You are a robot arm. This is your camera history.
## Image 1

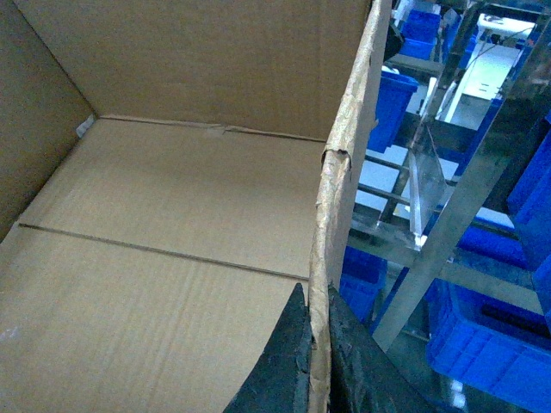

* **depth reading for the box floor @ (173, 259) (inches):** 11.2
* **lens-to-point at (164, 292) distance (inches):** 10.6
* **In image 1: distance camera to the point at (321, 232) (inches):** 3.4
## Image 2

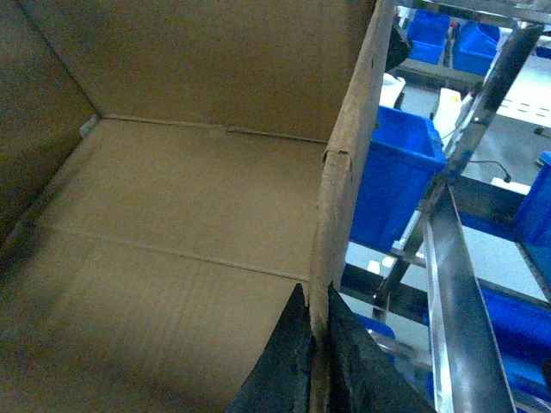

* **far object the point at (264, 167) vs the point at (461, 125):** point at (461, 125)
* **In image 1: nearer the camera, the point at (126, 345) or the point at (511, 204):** point at (126, 345)
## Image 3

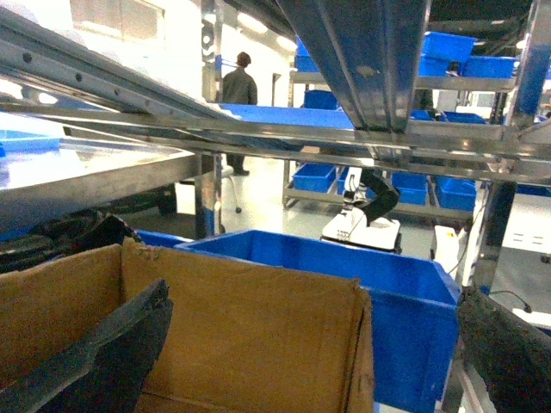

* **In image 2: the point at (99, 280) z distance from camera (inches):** 10.9
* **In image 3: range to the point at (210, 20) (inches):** 31.2
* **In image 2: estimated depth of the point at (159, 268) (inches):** 10.9
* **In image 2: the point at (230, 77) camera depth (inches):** 11.6
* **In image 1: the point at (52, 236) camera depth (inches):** 12.1
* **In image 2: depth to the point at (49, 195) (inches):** 13.0
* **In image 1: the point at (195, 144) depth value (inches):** 13.8
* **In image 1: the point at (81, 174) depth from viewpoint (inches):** 13.5
